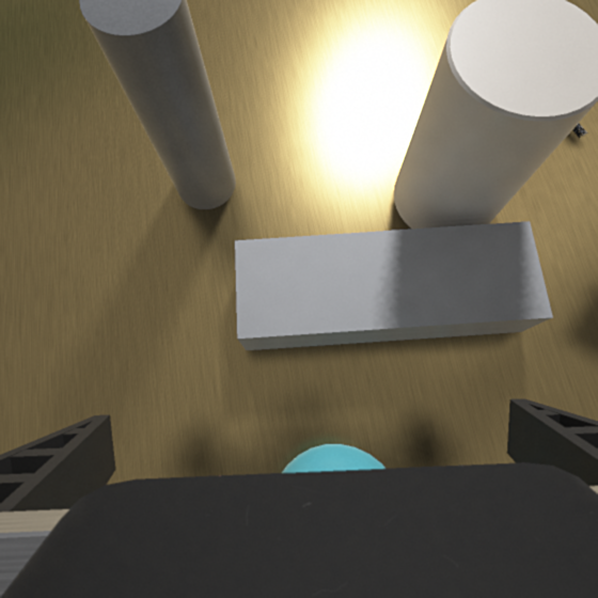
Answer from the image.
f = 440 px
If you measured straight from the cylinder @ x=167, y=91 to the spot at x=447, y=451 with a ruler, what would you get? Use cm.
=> Roughly 15.4 cm in a straight line.
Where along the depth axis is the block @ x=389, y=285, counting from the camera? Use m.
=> Estimated at 0.157 m.
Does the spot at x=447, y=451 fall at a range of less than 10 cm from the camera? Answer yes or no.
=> no
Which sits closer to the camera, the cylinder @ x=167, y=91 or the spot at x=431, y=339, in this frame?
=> The nearer one is the cylinder @ x=167, y=91.
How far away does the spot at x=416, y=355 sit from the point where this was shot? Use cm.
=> Approximately 17.3 cm.
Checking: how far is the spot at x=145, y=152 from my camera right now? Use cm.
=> I'd say 20.2 cm.
